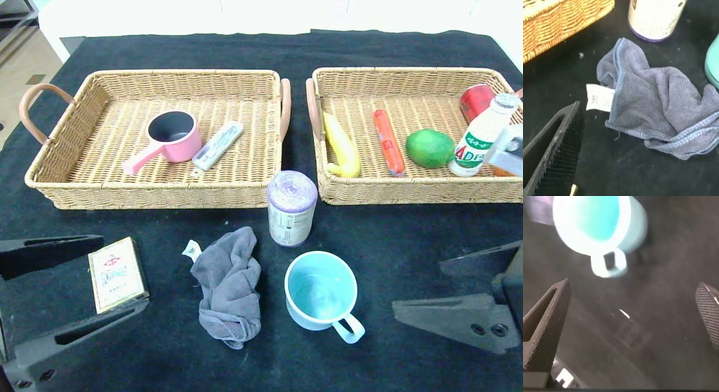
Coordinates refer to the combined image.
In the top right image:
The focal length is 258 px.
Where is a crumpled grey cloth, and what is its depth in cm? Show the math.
Location: (663, 109)
Opposite edges: (643, 141), (682, 71)
Span in the image = √((682 - 643)² + (141 - 71)²) = 80 px
Physical span ≈ 8.5 cm
Distance = focal length · physical span / span in the image = 258 · 8.5 / 80 = 27.4 cm
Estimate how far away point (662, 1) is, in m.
0.274
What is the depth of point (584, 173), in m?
0.261
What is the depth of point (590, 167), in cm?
26.4
